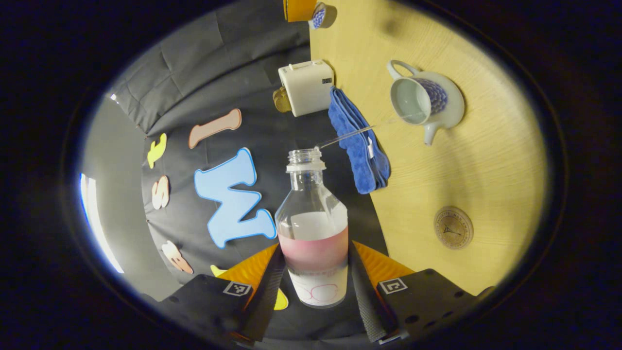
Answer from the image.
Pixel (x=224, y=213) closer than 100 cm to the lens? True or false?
true
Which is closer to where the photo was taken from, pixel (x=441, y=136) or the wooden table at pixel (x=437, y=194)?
pixel (x=441, y=136)
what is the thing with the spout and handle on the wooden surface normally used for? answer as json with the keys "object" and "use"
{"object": "teapot", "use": "brewing and pouring tea"}
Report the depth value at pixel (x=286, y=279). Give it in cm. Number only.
46.6
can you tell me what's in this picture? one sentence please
a gripper is holding a clear plastic bottle with a pink band, with a teapot and a blue cloth on a wooden table to the right and colorful letter shapes on a dark cloth to the left.
